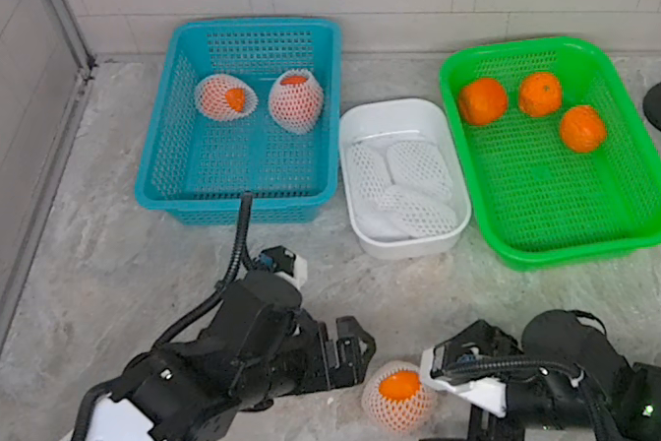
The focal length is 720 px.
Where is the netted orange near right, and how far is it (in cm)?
(483, 100), 108.1 cm
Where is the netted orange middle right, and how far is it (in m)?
(540, 94), 1.096 m
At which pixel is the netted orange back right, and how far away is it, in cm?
(295, 97), 106.5 cm
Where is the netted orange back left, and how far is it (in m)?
(225, 91), 1.076 m
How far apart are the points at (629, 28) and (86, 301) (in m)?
0.930
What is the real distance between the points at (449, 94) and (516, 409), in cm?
48.3
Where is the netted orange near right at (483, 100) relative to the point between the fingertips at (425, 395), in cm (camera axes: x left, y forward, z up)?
-9.8, 31.5, 31.7
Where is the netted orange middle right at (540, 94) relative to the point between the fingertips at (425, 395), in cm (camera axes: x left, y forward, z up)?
-18.6, 33.0, 32.8
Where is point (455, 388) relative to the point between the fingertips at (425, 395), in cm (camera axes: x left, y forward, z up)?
-2.4, -9.9, 4.5
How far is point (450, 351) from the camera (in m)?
0.657
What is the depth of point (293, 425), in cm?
83.9
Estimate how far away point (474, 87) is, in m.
1.109
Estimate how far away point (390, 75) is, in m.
1.199
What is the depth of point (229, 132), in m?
1.115
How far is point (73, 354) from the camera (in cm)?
89.2
